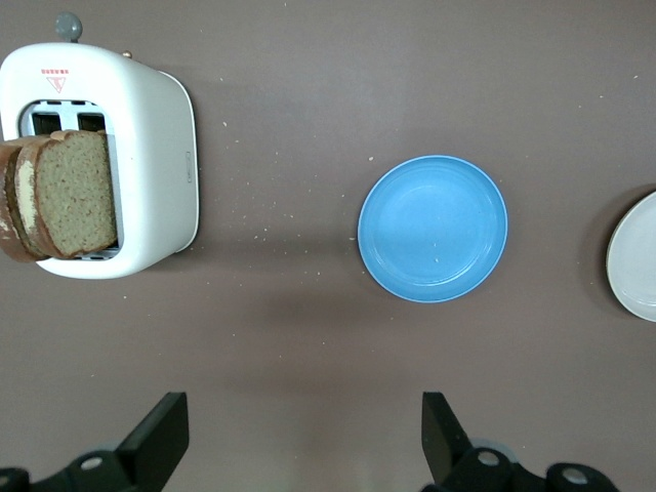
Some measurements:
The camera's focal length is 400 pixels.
Input: How far in front of the end effector tip, along its axis, is the slice located at <63, 171>? A rough figure will do. Say it as you would aloud.
Output: seventeen centimetres
Input: What forward advance puts the fingertips level with the blue plate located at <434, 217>? A rough figure will do. Say it as you would aloud.
Output: thirty-eight centimetres
Input: How far ahead of your fingertips is the toaster, counting only the way the gripper faces? A rough figure will do. Say it as you would aloud.
Output: twenty-one centimetres
Input: In the gripper's own coordinates, how far up or down is the slice located at <63, 171> from its approach axis? A rough figure will do. Say it as you would aloud.
Output: eleven centimetres up
Input: Determine the lateral and vertical displacement of the end effector required to align it with the toaster in the end effector's frame. A rough figure will do. Say it as you would aloud.
Output: twenty-four centimetres to the left, then nineteen centimetres up
Input: Relative to my gripper, is the blue plate on the left or the right?
Output: right
